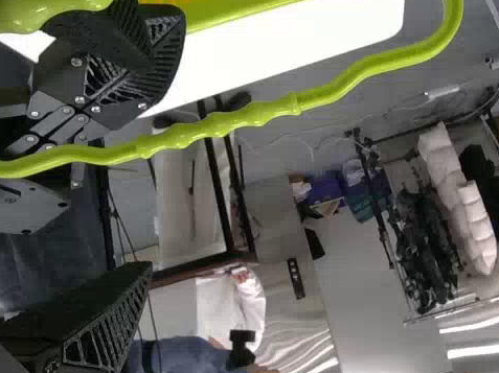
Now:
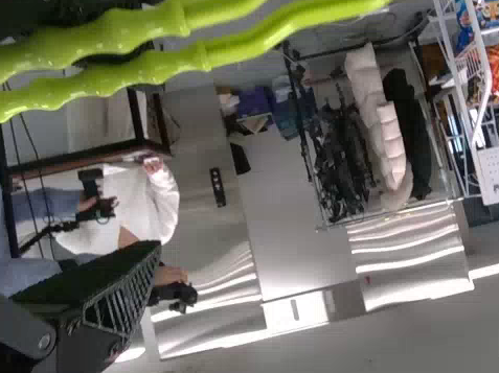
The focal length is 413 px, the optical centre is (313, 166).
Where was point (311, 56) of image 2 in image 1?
[382, 140]
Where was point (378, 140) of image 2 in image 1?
[462, 221]
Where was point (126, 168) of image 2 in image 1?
[215, 278]
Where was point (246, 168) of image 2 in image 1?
[320, 253]
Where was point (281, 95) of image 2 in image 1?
[353, 179]
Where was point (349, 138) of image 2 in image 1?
[431, 222]
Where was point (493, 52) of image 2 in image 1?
out of view
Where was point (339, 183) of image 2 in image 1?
[425, 270]
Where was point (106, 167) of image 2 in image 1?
[198, 280]
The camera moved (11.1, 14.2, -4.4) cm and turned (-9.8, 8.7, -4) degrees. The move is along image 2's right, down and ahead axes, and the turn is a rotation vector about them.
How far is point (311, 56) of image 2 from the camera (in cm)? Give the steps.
In image 1: (382, 140)
Lens distortion: small
Without the rotation = (382, 140) rotated by (9.8, -8.7, 4) degrees = (324, 71)
Shift in y = 71 - 56 = 15 px
Pixels from centre = 71 - 166 = -95 px
Depth = (focal length * move down - pixels from centre * move ahead) / shift = (413 * 14.2 - (-95) * (-4.4)) / 15 = (5864.6 - 418) / 15 = 5446.6 / 15 = 363.1 cm
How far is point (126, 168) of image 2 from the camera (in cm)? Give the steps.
In image 1: (215, 278)
Lens distortion: small
Without the rotation = (215, 278) rotated by (9.8, -8.7, 4) degrees = (144, 199)
Shift in y = 199 - 168 = 31 px
Pixels from centre = 199 - 166 = 33 px
Depth = (focal length * move down - pixels from centre * move ahead) / shift = (413 * 14.2 - 33 * (-4.4)) / 31 = (5864.6 - (-145.2)) / 31 = 6009.8 / 31 = 193.9 cm
